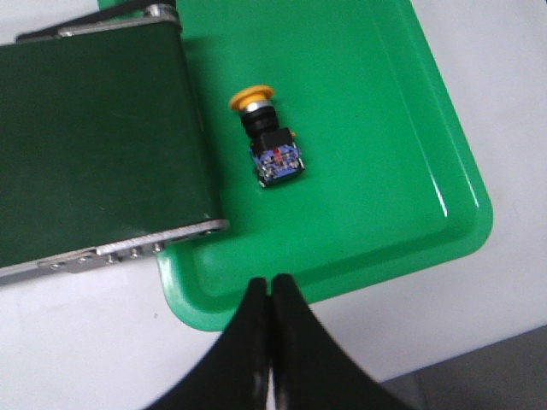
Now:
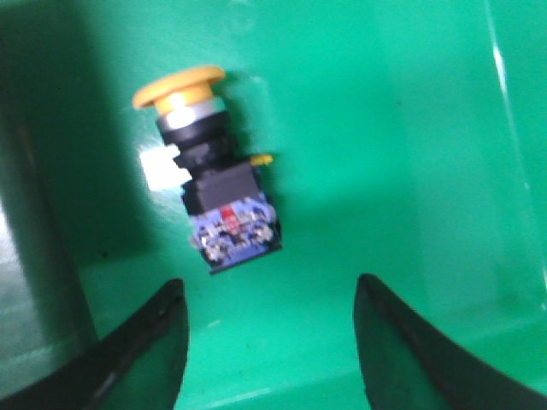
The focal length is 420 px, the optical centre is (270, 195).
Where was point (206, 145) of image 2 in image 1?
[263, 120]
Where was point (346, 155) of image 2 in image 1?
[330, 140]
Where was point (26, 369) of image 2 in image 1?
[189, 199]
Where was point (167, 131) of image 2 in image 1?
[244, 115]
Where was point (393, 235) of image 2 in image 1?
[360, 182]
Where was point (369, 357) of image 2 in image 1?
on the gripper
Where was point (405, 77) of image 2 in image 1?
[356, 103]
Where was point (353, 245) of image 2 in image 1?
[339, 187]
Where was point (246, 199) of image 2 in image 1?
[285, 145]
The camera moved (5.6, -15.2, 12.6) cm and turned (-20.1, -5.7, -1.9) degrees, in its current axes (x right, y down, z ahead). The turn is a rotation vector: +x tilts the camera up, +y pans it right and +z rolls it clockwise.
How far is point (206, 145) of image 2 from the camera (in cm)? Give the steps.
Match in image 1: (263, 120)
Lens distortion: small
Corrected for the turn = (263, 120) rotated by (20.1, 5.7, 1.9) degrees = (313, -50)
Shift in y = -50 - 145 = -195 px
Pixels from centre = -50 - 195 = -245 px
Depth = (focal length * move down - pixels from centre * move ahead) / shift = (420 * (-15.2) - (-245) * 12.6) / (-195) = (-6384 - (-3087)) / (-195) = -3297 / (-195) = 16.9 cm
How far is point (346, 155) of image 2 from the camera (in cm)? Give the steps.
Match in image 1: (330, 140)
Lens distortion: small
Corrected for the turn = (330, 140) rotated by (20.1, 5.7, 1.9) degrees = (388, -24)
Shift in y = -24 - 155 = -179 px
Pixels from centre = -24 - 195 = -219 px
Depth = (focal length * move down - pixels from centre * move ahead) / shift = (420 * (-15.2) - (-219) * 12.6) / (-179) = (-6384 - (-2759.4)) / (-179) = -3624.6 / (-179) = 20.2 cm
